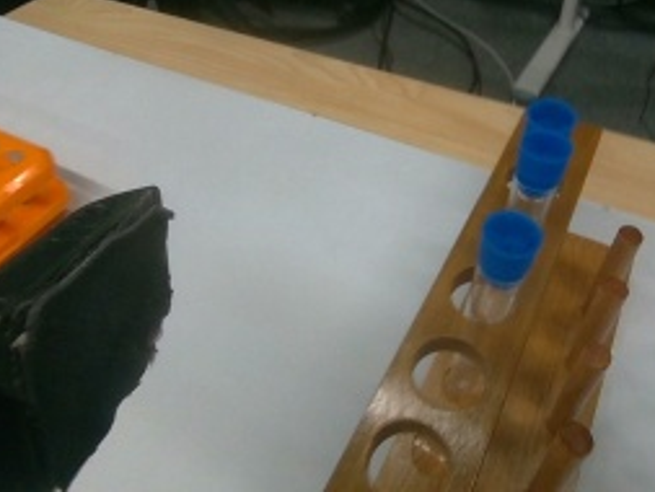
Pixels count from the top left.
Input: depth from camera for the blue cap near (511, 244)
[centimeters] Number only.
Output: 15.2
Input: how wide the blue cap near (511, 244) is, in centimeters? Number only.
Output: 1.4
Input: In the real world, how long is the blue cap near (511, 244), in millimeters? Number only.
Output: 20
